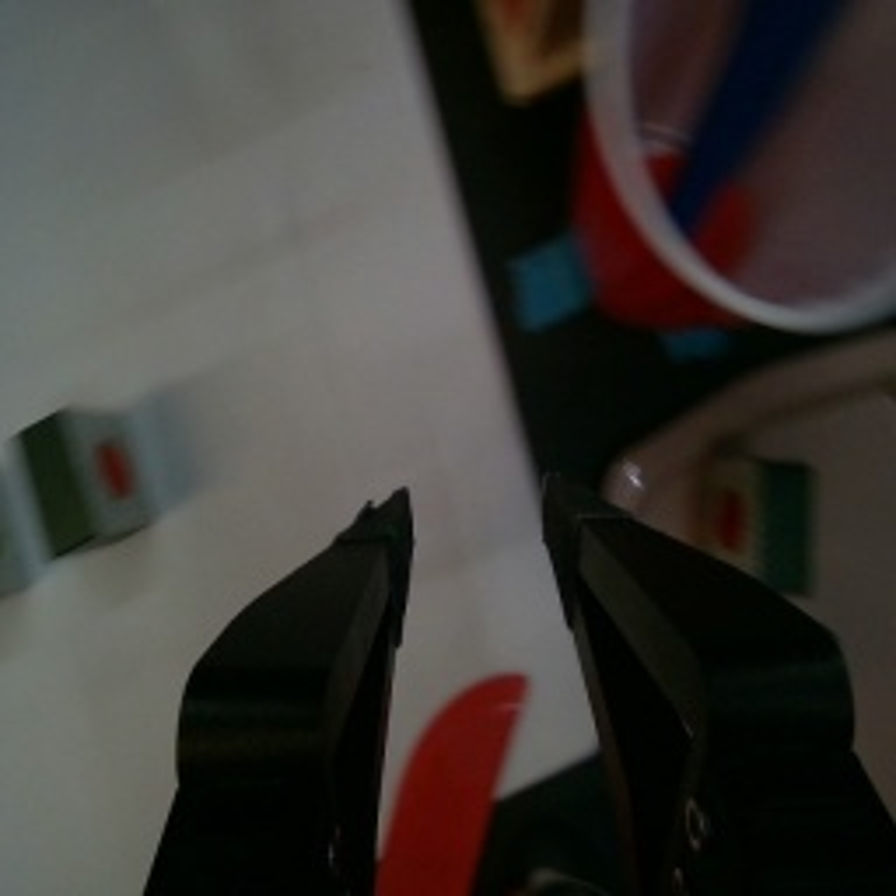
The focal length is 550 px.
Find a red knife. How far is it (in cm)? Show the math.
Pixel: (456, 754)
Edges: (404, 770), (491, 795)
Apparent size = sqrt((491 - 404)^2 + (795 - 770)^2) = 91 px
True size ≈ 3.7 cm
Depth = focal length * true size / apparent size = 550 * 3.7 / 91 = 22.4 cm
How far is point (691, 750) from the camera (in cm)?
7.6
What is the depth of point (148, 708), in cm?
22.5
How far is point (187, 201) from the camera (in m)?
0.23
